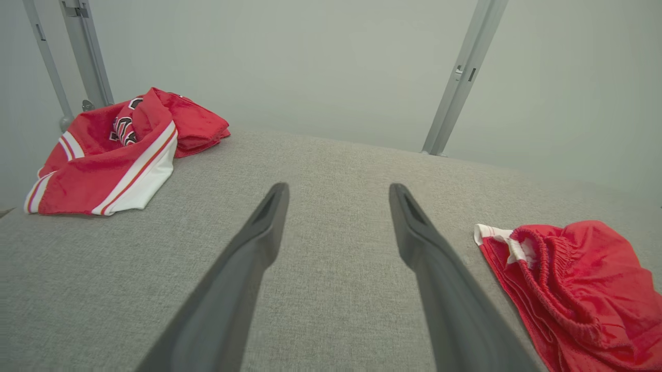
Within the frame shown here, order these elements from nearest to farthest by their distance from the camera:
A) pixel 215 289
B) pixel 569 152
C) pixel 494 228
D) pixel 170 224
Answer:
pixel 215 289
pixel 170 224
pixel 494 228
pixel 569 152

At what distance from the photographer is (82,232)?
227mm

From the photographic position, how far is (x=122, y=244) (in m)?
0.222

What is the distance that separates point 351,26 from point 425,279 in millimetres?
688

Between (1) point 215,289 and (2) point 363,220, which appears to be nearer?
(1) point 215,289

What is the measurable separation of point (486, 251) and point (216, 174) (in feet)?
1.067

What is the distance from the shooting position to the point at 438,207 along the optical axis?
12.77 inches

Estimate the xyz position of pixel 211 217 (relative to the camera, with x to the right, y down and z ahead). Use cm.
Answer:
(-12.2, 4.1, 26.0)

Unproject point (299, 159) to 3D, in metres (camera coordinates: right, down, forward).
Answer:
(-0.046, -0.028, 0.380)

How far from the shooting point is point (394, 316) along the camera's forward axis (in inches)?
8.06

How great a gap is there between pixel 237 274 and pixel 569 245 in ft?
1.041

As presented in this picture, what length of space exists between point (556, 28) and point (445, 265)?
2.843 feet

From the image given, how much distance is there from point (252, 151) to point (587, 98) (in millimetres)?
935

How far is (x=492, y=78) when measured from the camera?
0.685 meters

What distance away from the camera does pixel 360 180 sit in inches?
13.80

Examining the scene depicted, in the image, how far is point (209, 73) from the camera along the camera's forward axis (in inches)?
27.30

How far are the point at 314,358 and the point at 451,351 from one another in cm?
15.5

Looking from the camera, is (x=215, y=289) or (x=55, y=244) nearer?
(x=215, y=289)

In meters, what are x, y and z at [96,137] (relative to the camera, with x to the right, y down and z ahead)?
(-0.305, -0.053, 0.320)

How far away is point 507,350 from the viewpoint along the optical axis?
0.161 feet

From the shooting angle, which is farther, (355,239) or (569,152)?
(569,152)

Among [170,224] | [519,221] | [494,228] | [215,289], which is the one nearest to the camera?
[215,289]

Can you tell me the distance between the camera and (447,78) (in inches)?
26.98
